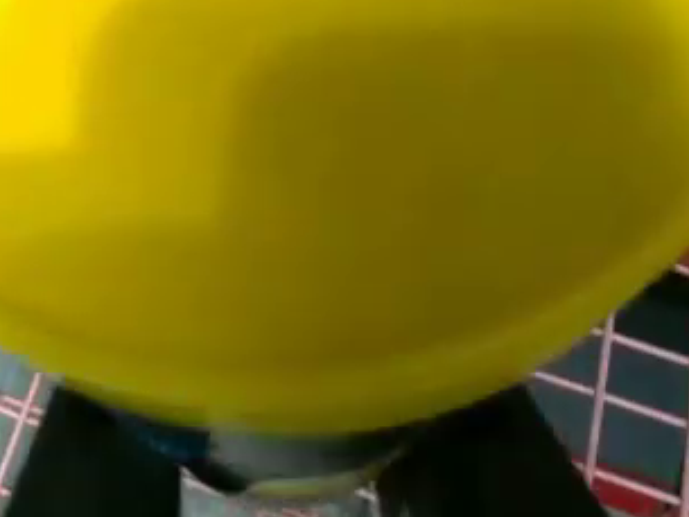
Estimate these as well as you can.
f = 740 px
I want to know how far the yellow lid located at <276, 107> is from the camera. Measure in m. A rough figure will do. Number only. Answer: 0.05
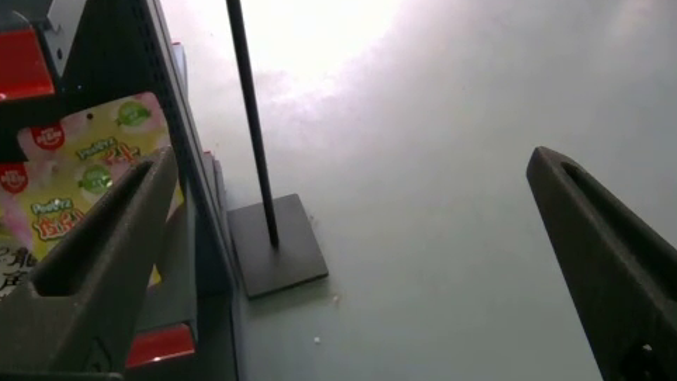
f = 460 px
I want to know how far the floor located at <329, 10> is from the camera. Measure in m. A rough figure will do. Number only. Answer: 2.05
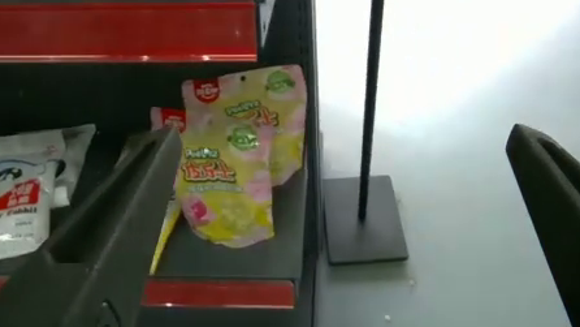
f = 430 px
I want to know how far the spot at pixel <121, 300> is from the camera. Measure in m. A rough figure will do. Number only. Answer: 0.09
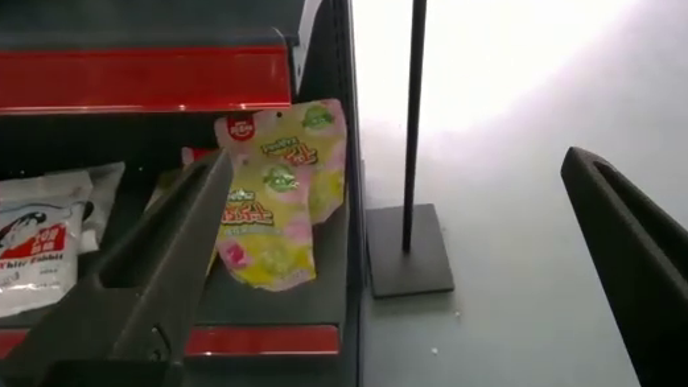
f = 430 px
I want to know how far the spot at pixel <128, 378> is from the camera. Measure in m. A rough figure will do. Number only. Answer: 0.07
